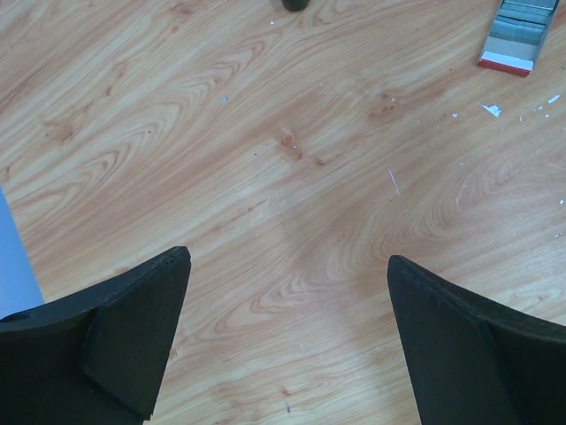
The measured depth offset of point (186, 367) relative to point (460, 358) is 24.9 cm.
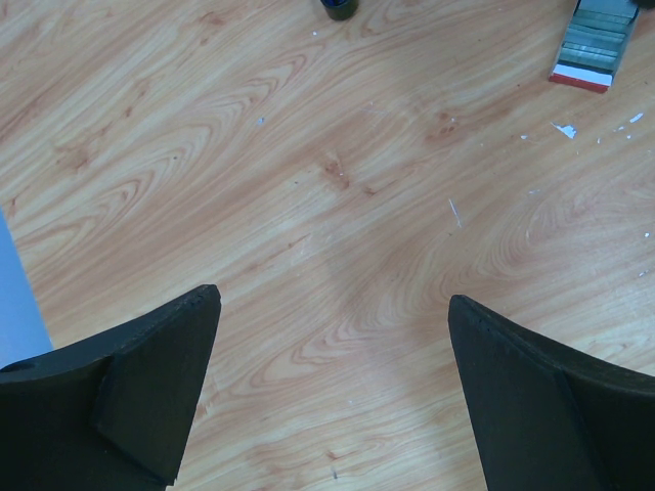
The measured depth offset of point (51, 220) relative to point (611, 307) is 12.4 cm.
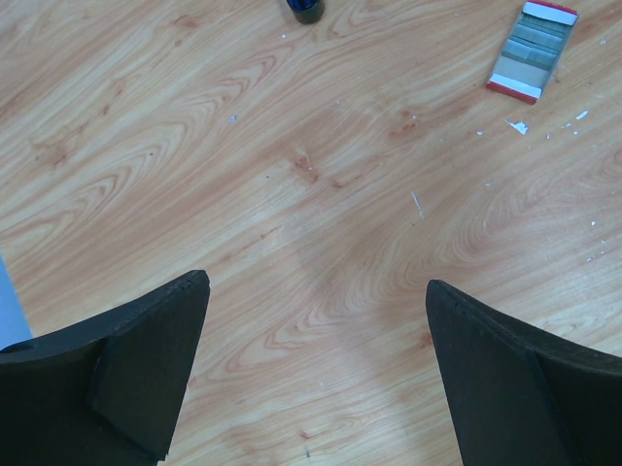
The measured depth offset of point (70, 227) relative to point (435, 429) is 8.2 cm.
